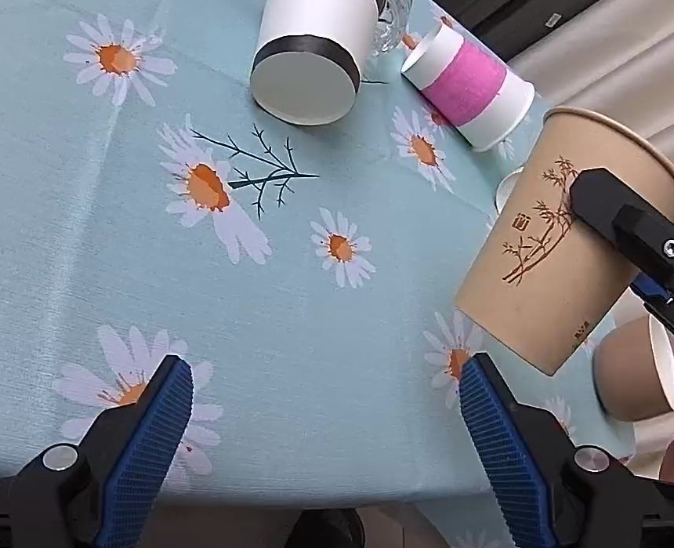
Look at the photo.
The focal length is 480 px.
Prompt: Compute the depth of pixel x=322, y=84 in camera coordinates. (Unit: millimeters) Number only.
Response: 224

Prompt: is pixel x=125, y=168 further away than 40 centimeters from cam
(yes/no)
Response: No

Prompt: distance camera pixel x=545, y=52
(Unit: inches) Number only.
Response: 45.9

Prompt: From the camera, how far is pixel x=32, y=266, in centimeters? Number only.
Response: 14.2

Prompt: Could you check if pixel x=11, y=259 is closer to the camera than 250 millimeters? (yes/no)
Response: Yes

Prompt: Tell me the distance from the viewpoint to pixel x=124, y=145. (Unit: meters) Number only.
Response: 0.182

